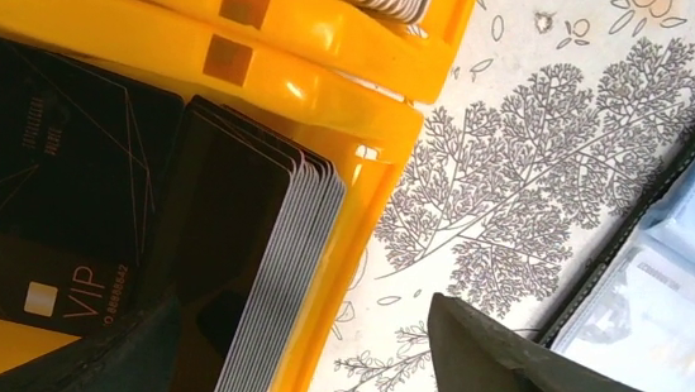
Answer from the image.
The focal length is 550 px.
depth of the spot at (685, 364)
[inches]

9.3 in

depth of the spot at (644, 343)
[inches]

9.0 in

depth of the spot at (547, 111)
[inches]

7.7 in

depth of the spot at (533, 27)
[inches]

7.3 in

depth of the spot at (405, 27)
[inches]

4.8 in

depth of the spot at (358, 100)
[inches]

4.4 in

